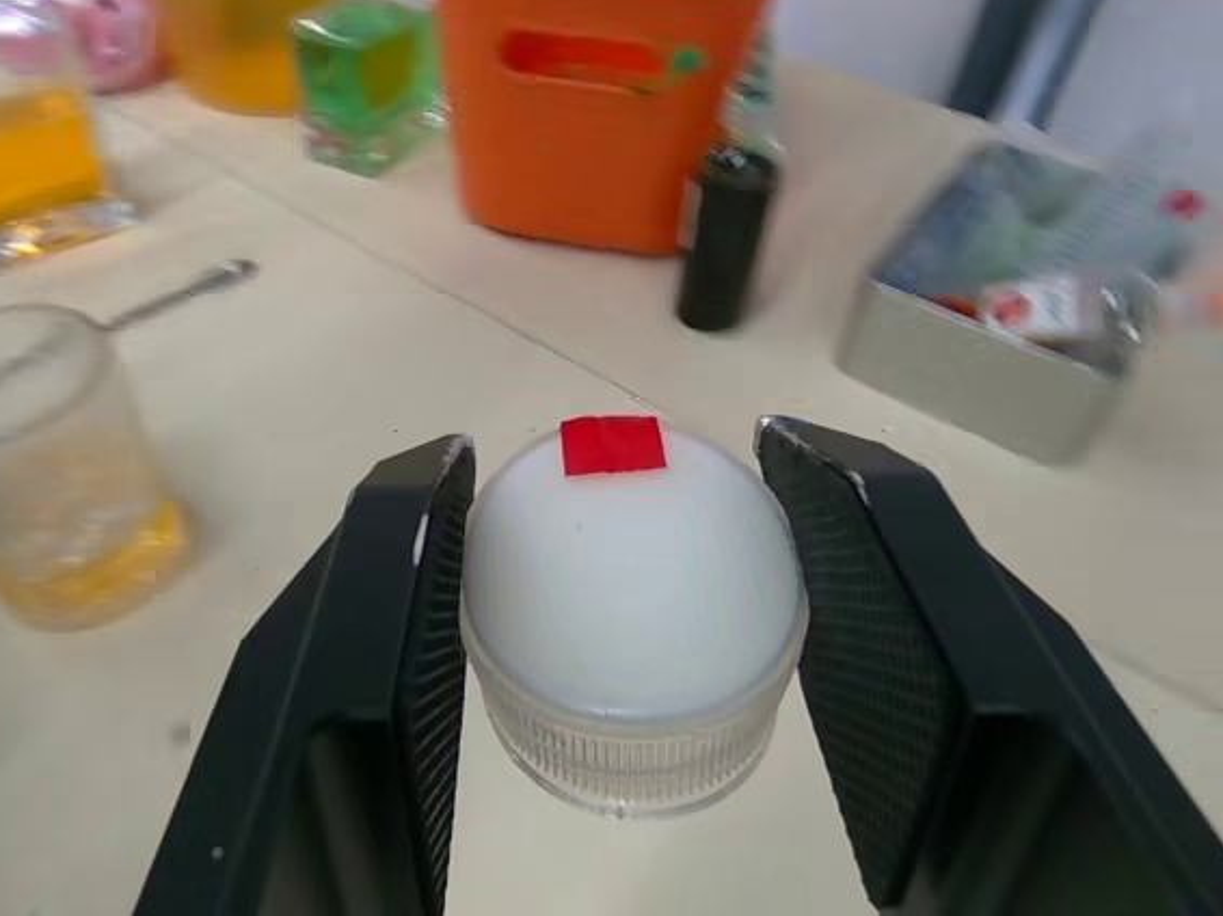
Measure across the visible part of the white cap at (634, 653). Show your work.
Actual size ≈ 4.2 cm
Endpoints: (634, 415), (634, 815)
Apparent size = 815 - 415 = 400 px
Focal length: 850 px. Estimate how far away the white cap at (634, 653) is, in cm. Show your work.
Depth = focal length · actual size / apparent size = 850 · 4.2 / 400 = 8.9 cm
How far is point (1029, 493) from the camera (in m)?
0.349
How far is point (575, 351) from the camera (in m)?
0.411
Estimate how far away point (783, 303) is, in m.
0.440
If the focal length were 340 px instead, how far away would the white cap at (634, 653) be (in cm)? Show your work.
Depth = focal length · actual size / apparent size = 340 · 4.2 / 400 = 3.6 cm
